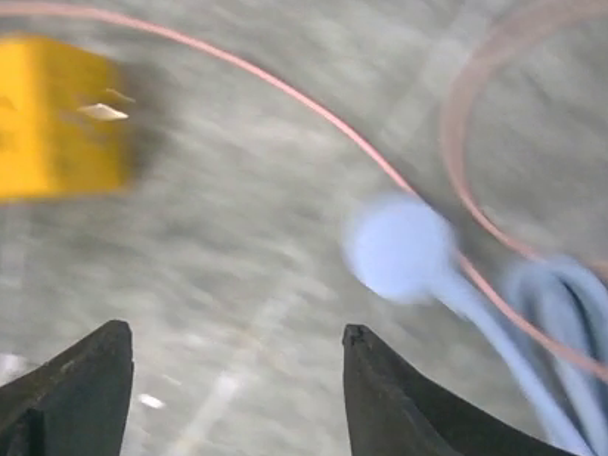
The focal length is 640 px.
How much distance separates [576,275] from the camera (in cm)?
24.7

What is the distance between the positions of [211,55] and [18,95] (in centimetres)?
8.2

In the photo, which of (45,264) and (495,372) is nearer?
(495,372)

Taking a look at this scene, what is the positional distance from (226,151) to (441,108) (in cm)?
9.0

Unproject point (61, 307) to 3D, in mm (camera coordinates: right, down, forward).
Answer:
(-118, 39, 301)

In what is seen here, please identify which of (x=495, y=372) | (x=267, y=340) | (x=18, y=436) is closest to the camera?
(x=18, y=436)

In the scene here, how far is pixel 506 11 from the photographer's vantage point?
9.69 inches

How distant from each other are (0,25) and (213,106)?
0.115 m

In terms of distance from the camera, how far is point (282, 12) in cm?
26.5

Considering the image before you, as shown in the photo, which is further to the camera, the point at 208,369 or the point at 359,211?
the point at 208,369

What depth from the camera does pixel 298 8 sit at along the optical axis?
264mm

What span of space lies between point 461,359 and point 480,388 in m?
0.014

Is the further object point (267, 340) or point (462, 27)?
point (267, 340)

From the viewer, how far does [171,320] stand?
28.8 centimetres

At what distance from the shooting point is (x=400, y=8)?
25.5cm

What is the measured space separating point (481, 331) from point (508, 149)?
71 millimetres

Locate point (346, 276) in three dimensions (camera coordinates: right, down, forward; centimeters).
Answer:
(1.7, 2.0, 26.8)

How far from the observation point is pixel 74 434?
3.89 inches

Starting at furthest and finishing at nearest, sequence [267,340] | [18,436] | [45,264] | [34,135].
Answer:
[45,264] → [267,340] → [34,135] → [18,436]

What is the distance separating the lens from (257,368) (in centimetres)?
28.0

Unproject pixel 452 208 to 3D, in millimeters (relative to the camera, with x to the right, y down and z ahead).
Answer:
(57, -7, 256)

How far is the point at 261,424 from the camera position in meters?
0.282

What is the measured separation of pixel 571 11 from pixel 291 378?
0.180 m
